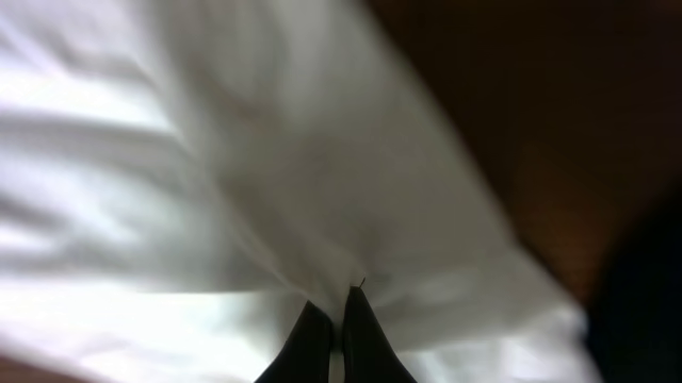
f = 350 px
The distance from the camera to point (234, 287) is 13.1 cm.
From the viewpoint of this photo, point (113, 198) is 12.7 cm away.
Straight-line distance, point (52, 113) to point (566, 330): 21.6 cm.
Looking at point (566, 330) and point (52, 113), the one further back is point (566, 330).
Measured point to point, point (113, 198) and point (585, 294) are 18.9 cm apart.
